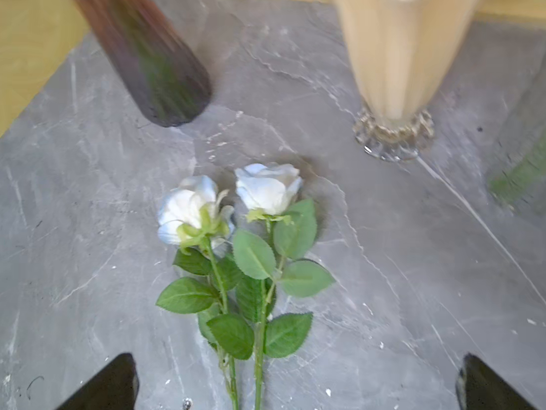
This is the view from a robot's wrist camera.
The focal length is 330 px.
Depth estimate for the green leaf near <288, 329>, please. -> 31.8 centimetres
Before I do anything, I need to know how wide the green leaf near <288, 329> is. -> 3.9 centimetres
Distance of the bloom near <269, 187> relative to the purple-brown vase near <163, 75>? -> 19.3 centimetres
